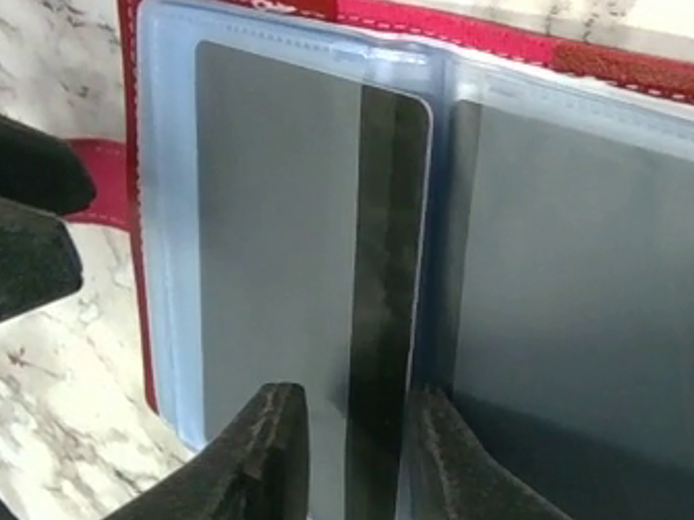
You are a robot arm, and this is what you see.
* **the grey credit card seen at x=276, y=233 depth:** 6.2 in
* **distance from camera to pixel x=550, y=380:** 4.9 in
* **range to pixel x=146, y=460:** 9.5 in
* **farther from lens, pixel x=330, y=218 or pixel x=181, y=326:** pixel x=181, y=326
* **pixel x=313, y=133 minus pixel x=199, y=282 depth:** -1.3 in
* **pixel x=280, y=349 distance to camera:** 6.5 in
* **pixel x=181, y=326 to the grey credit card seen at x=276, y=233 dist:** 1.7 in
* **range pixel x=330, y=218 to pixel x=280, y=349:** 1.2 in
